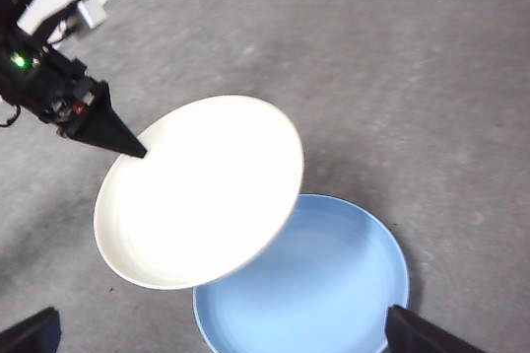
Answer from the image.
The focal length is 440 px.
Approach-axis distance from fingertips to the white plate at [200, 189], please. Use mm. Digits only. 283
right shift needed to reach the blue plate at [313, 305]? Answer yes or no. Yes.
Need to know: does aligning with the white plate at [200, 189] require a leftward move of the jaws? Answer yes or no. Yes.
How far forward until the jaws are level with the blue plate at [313, 305], in mm? Digits only. 253
